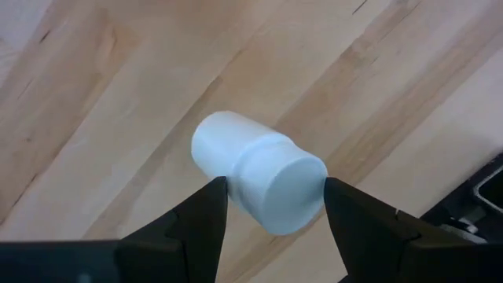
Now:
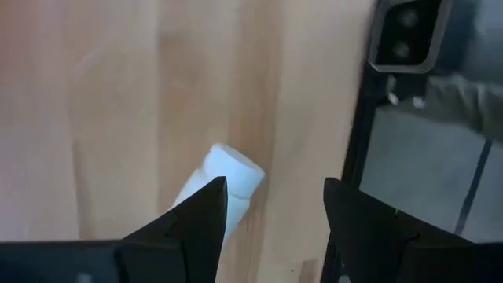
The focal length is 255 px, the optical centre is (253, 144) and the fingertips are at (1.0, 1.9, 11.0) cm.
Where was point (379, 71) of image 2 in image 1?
[478, 198]
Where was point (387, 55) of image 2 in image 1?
[490, 192]
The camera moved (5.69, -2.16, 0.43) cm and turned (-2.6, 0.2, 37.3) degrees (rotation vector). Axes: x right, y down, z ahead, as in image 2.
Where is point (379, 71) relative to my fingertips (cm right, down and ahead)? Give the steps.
Same point in image 1: (478, 198)
Lens distortion: small
Corrected for the turn = (478, 198) rotated by (2.6, -0.2, -37.3) degrees = (461, 40)
Shift in x = 461 − 379 = 82 px
Pixels from centre = 461 − 253 = 208 px
Depth = (focal length × move right − pixels from centre × move ahead) / shift = (255 × 5.69 − 208 × 0.43) / 82 = (1450.95 − 89.44) / 82 = 1361.51 / 82 = 16.6 cm
Right of the camera = (x − centre x) × depth / focal length = (379 − 253) × 16.6 / 255 = 8.2 cm
Down from the camera = (y − centre y) × depth / focal length = (71 − 144) × 16.6 / 255 = -4.8 cm
Offset = (right, down, depth) − fingertips = (8.2, -4.8, 16.6) − (1.0, 1.9, 11.0) = (7.2, -6.7, 5.6) cm
Between the fingers? no
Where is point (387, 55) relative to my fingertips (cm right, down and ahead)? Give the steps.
Same point in image 1: (490, 192)
Lens distortion: small
Corrected for the turn = (490, 192) rotated by (2.6, -0.2, -37.3) degrees = (467, 28)
Shift in x = 467 − 387 = 80 px
Pixels from centre = 467 − 253 = 214 px
Depth = (focal length × move right − pixels from centre × move ahead) / shift = (255 × 5.69 − 214 × 0.43) / 80 = (1450.95 − 92.02) / 80 = 1358.93 / 80 = 17.0 cm
Right of the camera = (x − centre x) × depth / focal length = (387 − 253) × 17.0 / 255 = 8.9 cm
Down from the camera = (y − centre y) × depth / focal length = (55 − 144) × 17.0 / 255 = -5.9 cm
Offset = (right, down, depth) − fingertips = (8.9, -5.9, 17.0) − (1.0, 1.9, 11.0) = (7.9, -7.8, 6.0) cm
Between the fingers? no
